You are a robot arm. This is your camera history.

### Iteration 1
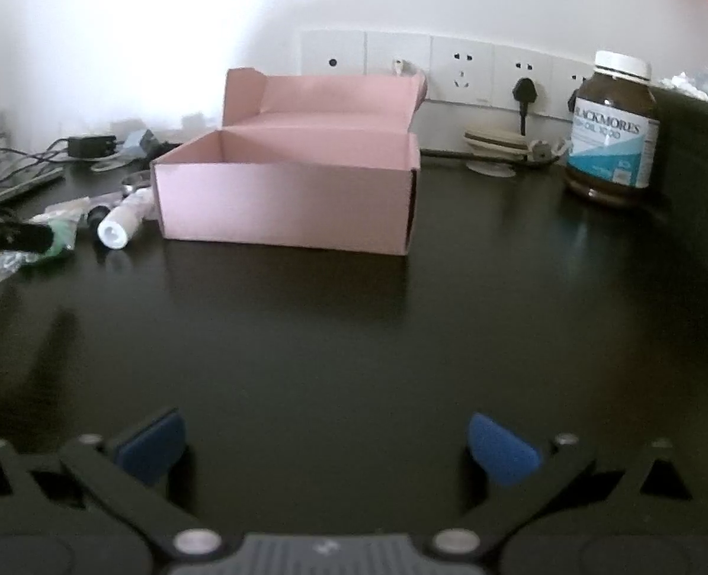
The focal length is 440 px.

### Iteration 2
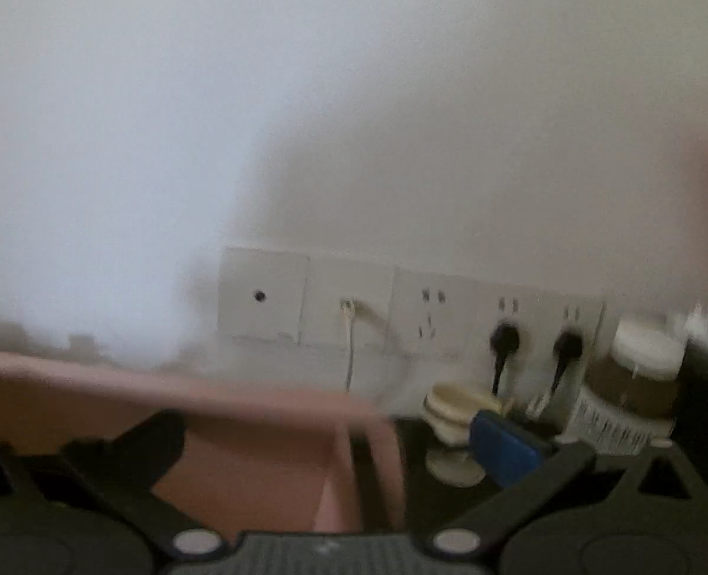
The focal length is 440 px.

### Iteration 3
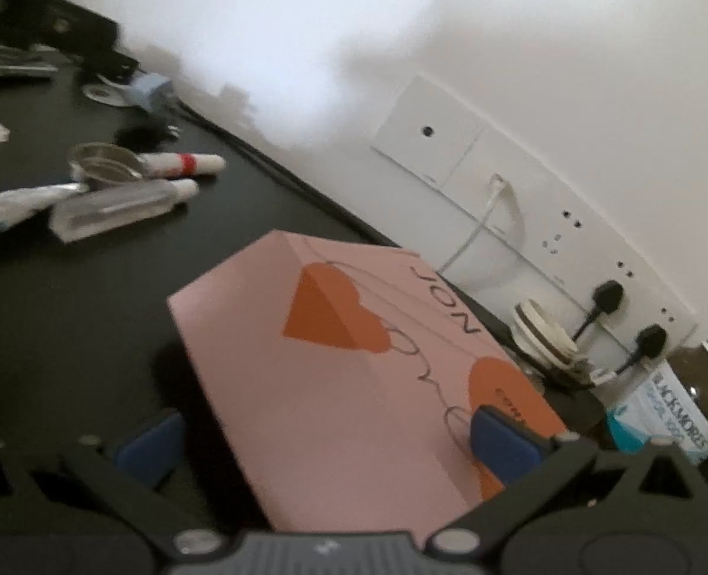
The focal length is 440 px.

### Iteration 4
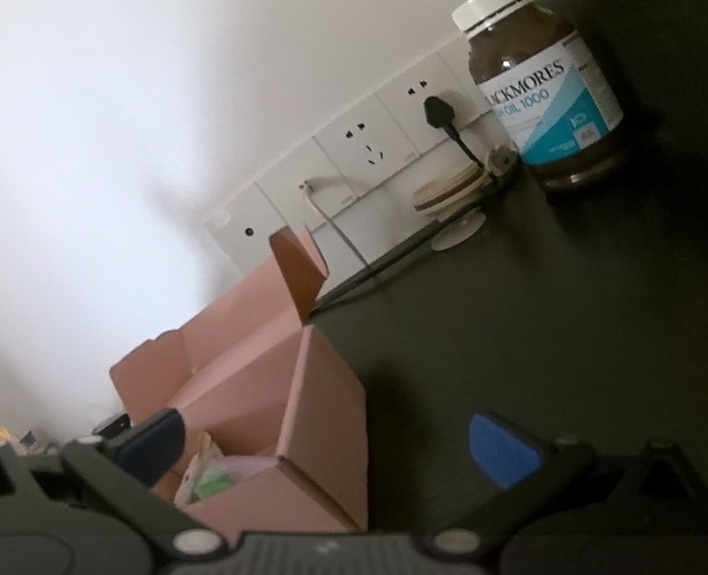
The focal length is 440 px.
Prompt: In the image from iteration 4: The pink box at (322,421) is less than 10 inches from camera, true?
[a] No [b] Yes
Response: [b] Yes

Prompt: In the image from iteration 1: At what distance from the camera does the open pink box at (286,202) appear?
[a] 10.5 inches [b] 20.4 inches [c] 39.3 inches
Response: [a] 10.5 inches

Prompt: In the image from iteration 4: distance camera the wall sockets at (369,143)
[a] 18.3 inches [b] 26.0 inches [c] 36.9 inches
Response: [a] 18.3 inches

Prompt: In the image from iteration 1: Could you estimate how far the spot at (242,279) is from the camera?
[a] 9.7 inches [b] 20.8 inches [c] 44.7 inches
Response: [a] 9.7 inches

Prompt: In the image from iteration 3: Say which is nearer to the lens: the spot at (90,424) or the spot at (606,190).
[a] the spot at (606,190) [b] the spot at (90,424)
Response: [b] the spot at (90,424)

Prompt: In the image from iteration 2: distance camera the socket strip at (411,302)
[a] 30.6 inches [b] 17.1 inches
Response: [b] 17.1 inches

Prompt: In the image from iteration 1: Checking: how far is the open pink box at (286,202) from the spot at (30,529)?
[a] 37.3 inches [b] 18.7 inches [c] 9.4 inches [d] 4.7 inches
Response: [c] 9.4 inches

